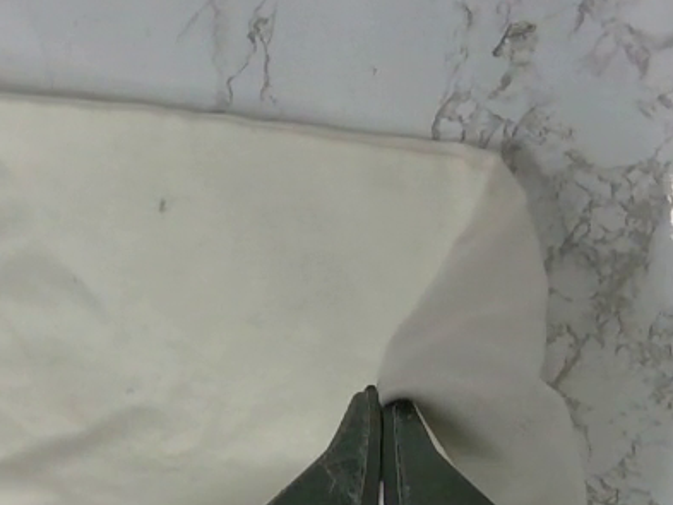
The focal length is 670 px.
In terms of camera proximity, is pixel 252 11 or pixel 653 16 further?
pixel 252 11

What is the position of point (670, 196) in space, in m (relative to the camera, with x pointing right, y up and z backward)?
(0.094, 0.016, -0.182)

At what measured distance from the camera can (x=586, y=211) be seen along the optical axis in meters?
0.192

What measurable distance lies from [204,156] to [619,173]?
13.3 centimetres

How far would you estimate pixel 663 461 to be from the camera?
0.635ft

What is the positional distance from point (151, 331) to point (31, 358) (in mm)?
61

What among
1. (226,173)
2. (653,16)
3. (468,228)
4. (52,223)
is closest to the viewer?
(653,16)

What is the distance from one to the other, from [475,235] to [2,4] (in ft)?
0.612

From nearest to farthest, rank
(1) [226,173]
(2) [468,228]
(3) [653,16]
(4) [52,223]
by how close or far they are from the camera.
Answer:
(3) [653,16] < (2) [468,228] < (1) [226,173] < (4) [52,223]

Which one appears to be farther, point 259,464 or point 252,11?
point 259,464

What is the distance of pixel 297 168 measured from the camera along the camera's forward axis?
0.223 metres

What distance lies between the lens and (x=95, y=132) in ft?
0.816

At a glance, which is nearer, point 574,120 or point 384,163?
point 574,120

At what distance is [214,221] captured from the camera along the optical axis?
237 millimetres

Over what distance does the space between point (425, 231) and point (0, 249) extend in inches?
6.76

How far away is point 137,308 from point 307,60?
0.111 m

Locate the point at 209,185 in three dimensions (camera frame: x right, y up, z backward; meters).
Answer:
(-0.043, 0.022, -0.236)

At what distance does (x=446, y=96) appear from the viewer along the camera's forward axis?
20.2cm

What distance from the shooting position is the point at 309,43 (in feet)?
0.704

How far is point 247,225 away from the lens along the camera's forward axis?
233mm

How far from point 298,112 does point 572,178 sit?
0.288ft

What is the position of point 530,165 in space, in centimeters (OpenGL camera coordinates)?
(5.7, 2.5, -19.5)

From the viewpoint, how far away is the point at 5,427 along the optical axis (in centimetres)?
29.2
